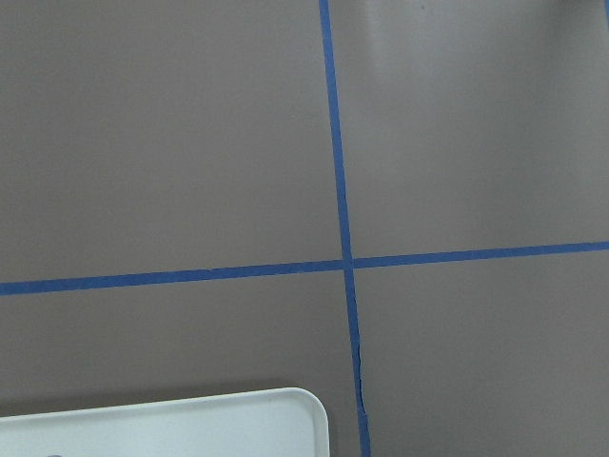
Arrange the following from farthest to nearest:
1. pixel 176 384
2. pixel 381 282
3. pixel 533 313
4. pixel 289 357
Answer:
pixel 533 313, pixel 381 282, pixel 289 357, pixel 176 384

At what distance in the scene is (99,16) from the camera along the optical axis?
40.9cm

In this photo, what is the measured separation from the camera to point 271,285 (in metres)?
0.415

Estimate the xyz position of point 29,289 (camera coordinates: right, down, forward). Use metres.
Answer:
(-0.228, 0.048, 0.364)

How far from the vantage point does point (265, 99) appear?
439 millimetres

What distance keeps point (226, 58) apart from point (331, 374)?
322mm

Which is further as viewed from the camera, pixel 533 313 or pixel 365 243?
pixel 533 313

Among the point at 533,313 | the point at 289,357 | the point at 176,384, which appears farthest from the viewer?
the point at 533,313

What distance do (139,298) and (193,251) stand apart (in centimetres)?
6.1

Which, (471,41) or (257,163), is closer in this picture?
(257,163)

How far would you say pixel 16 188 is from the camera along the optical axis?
0.372 metres

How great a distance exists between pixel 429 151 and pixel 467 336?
199mm

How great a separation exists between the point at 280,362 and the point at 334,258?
0.110 meters

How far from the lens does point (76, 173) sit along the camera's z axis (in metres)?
0.385

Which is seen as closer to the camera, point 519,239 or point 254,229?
point 254,229

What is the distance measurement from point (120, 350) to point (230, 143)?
21.0 cm

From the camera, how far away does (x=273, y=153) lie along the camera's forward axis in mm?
433

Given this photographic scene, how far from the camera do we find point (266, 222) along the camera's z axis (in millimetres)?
422

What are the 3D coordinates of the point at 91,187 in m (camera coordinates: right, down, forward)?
(-0.186, -0.039, 0.387)

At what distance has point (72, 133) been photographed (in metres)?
0.389

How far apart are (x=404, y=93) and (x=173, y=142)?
0.249 meters

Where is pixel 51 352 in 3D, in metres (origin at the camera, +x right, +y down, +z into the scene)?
(-0.207, 0.100, 0.362)

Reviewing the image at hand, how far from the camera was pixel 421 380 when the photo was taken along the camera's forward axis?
439 millimetres
